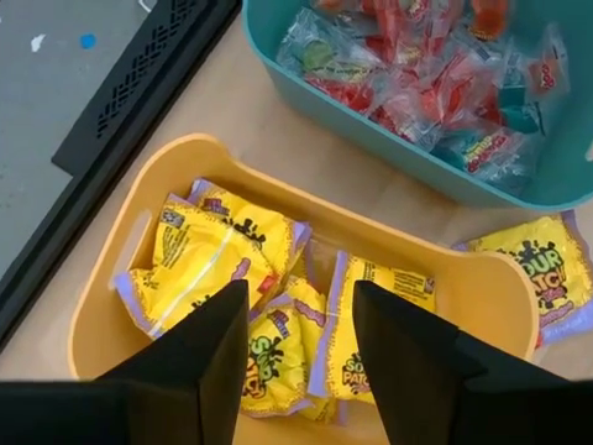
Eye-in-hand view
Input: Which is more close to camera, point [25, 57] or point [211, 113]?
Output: point [211, 113]
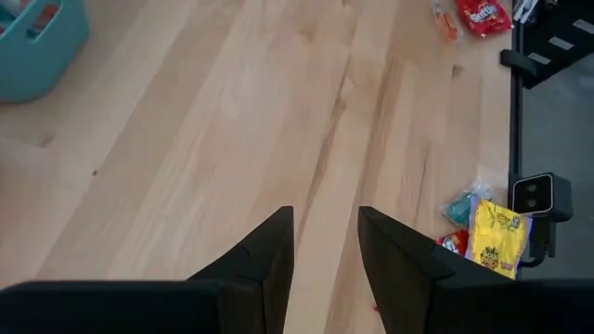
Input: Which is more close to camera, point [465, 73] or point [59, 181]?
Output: point [59, 181]
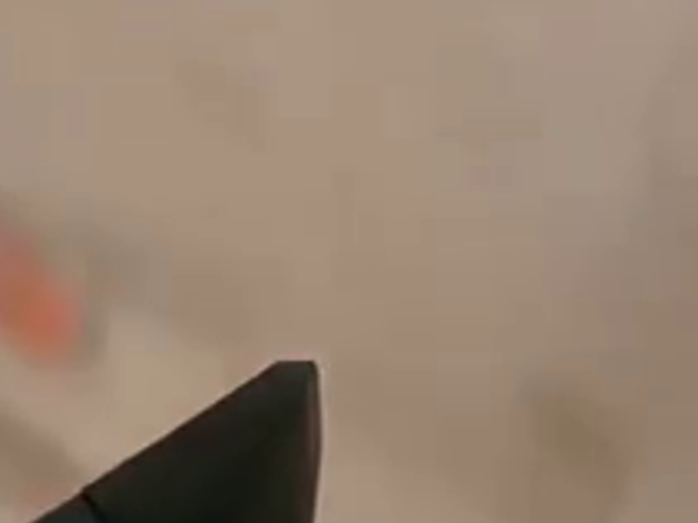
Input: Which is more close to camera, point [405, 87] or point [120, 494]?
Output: point [120, 494]
